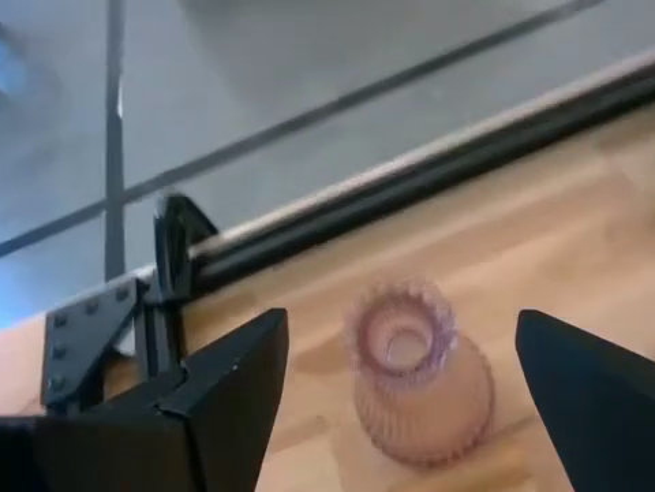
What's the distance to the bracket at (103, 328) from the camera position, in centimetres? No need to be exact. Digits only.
23
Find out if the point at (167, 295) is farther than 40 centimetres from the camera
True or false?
False
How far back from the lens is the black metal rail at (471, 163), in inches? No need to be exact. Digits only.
9
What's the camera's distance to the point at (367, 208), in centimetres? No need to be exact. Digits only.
24
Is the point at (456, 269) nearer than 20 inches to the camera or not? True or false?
True
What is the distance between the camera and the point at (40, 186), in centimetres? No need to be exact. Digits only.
172
